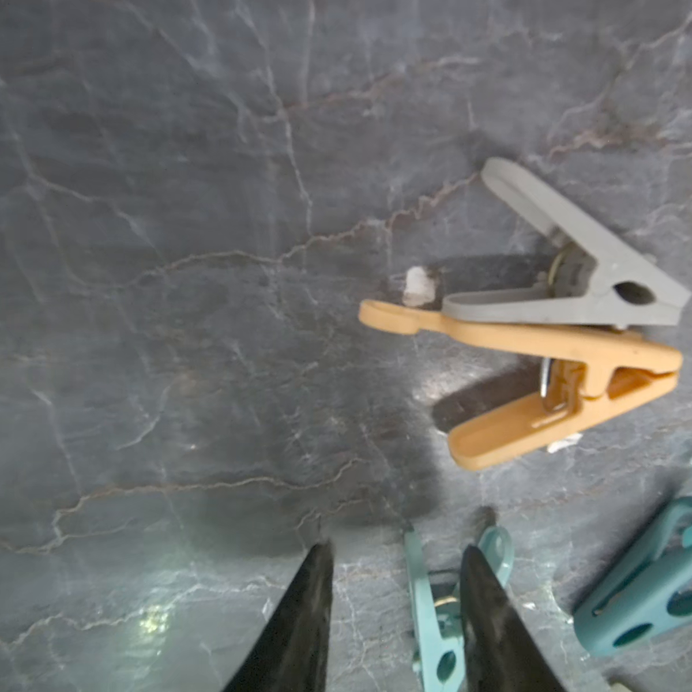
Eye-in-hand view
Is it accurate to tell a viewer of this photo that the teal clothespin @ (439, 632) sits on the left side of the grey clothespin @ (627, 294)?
yes
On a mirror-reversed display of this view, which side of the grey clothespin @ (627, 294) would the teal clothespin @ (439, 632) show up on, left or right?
right
